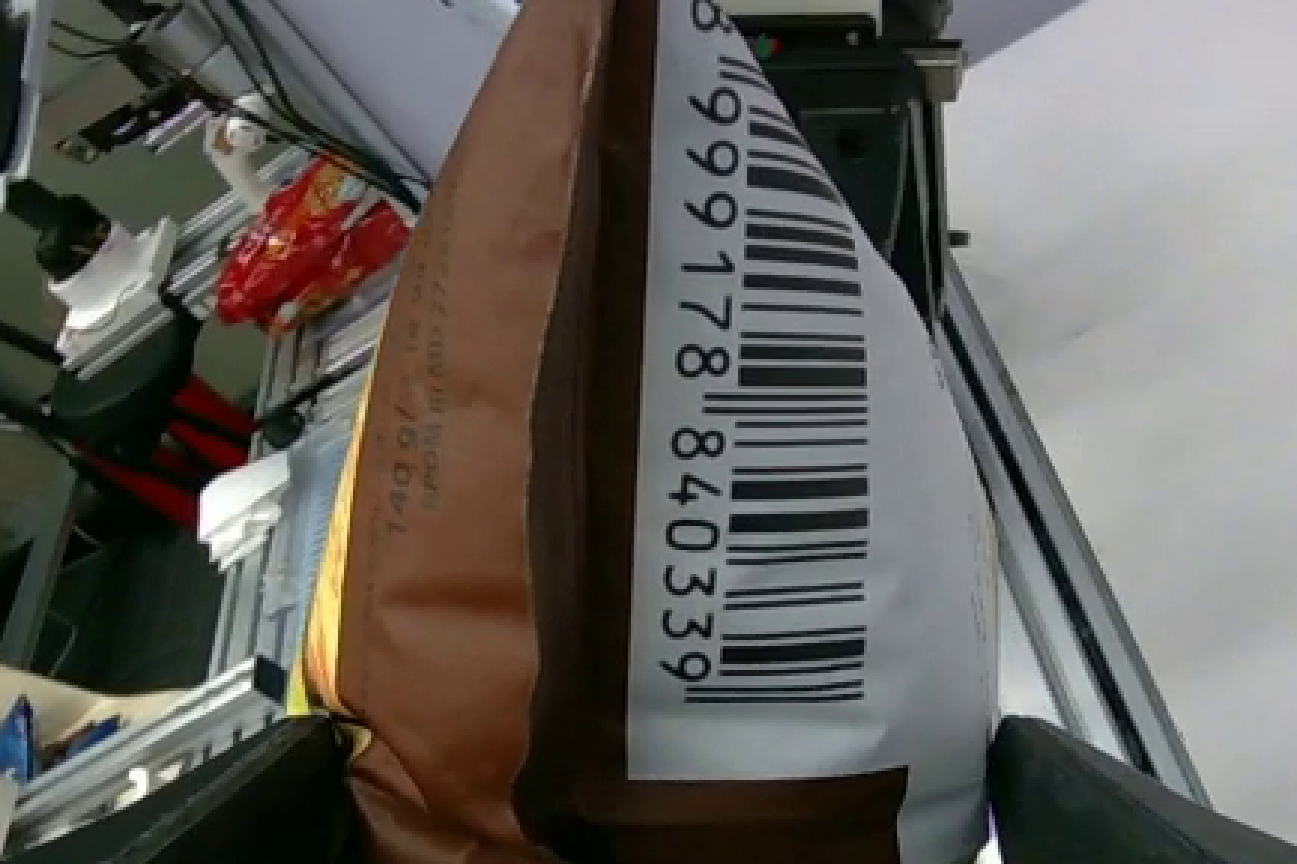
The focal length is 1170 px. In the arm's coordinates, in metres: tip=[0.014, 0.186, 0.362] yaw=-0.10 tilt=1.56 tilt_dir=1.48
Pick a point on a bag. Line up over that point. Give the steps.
Bag: pixel (652, 629)
Going straight down, the gripper lands at: (661, 727)
Error right in the picture ≈ 0.019 m
Error up in the picture ≈ -0.013 m (measured parallel to the ground, though from here the point appears above the landing spot)
Picture right, in the arm's axes = (cos(yaw), sin(yaw)) = (cos(-0.10), sin(-0.10)) = (0.995, -0.100)
Picture up, in the arm's axes = (-sin(yaw), cos(yaw)) = (0.100, 0.995)
Move = error right × picture right + error up × picture up = 0.019 × (0.995, -0.100) + (-0.013) × (0.100, 0.995) = (0.018, -0.015) m
Goal = tip + move = (0.014, 0.186) + (0.018, -0.015) = (0.032, 0.171) m
Length of the move = √(0.018² + (-0.015)²) = 0.023 m
Lined up before moving (within 0.02 m)? 0.023 ≥ 0.02, so no
